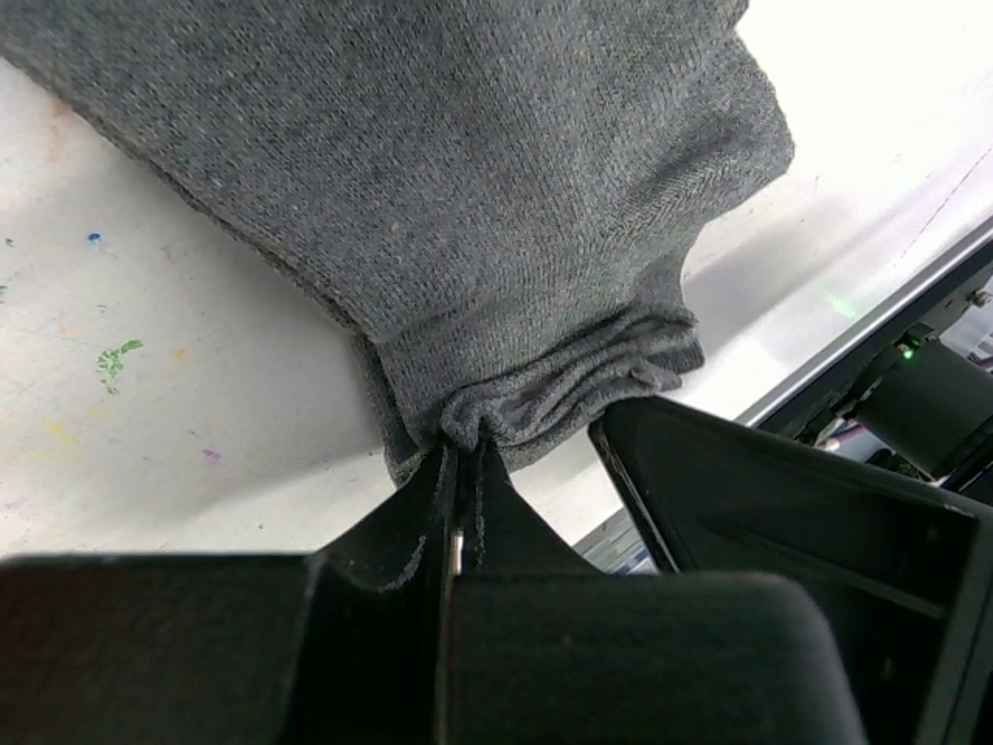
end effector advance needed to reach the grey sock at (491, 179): 1.0 cm
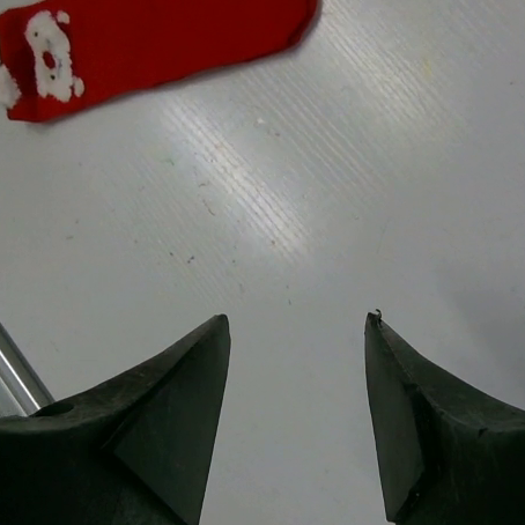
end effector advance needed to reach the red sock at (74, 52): 23.7 cm
